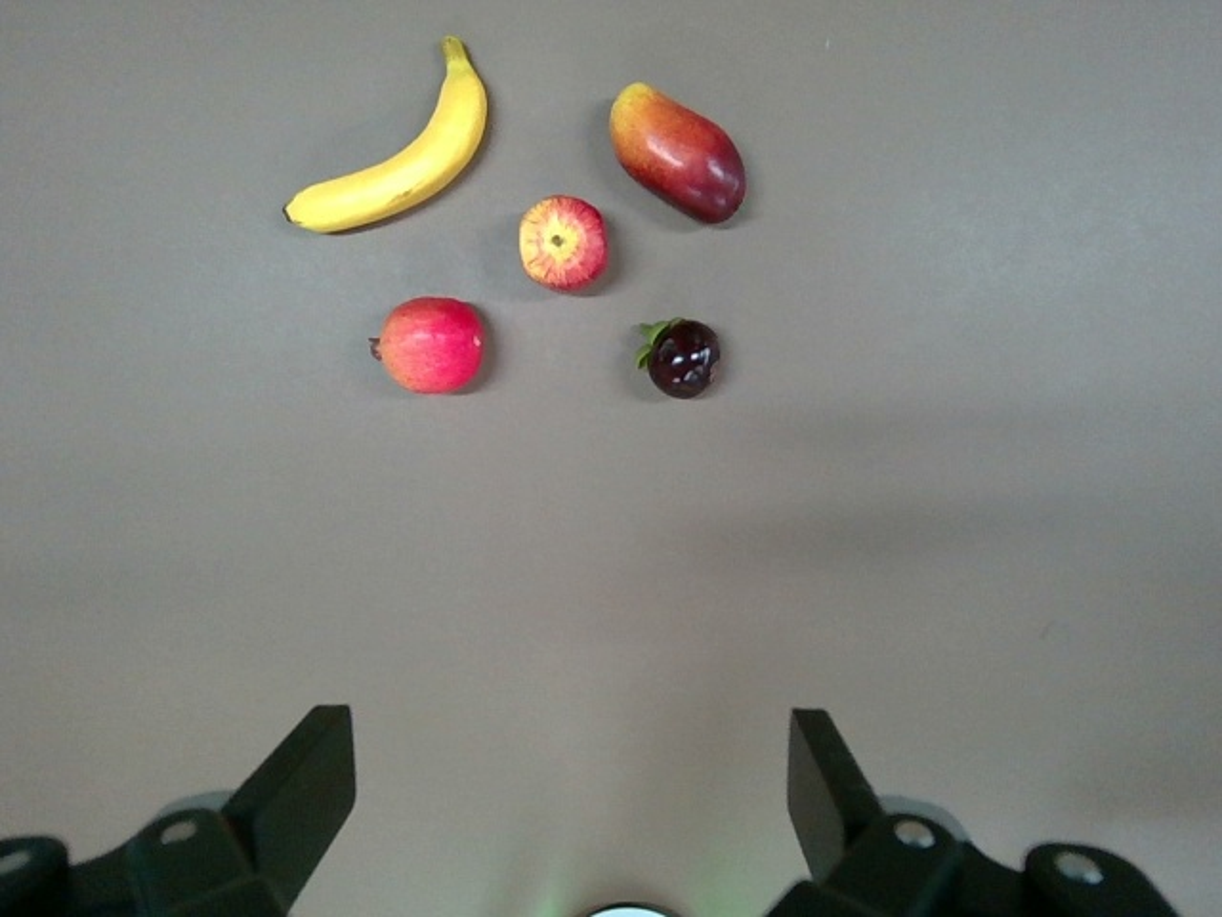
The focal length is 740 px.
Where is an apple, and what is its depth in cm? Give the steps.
Position in the image: (562, 234)
Edge pixels: (563, 195), (563, 291)
Size in the image = 291 − 195 = 96 px
Physical size ≈ 6.8 cm
Depth = focal length × physical size ÷ size in the image = 740 × 6.8 ÷ 96 = 52.4 cm
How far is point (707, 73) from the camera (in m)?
0.578
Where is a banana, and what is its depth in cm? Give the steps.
Position in the image: (358, 199)
Edge pixels: (331, 232), (478, 77)
Size in the image = √((478 − 331)² + (232 − 77)²) = 214 px
Physical size ≈ 16.5 cm
Depth = focal length × physical size ÷ size in the image = 740 × 16.5 ÷ 214 = 57.1 cm
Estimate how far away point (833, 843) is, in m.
0.119
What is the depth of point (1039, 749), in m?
0.673
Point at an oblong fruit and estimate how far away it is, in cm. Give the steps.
Position in the image: (669, 144)
Edge pixels: (612, 117), (743, 192)
Size in the image = √((743 − 612)² + (192 − 117)²) = 151 px
Physical size ≈ 11.2 cm
Depth = focal length × physical size ÷ size in the image = 740 × 11.2 ÷ 151 = 54.9 cm
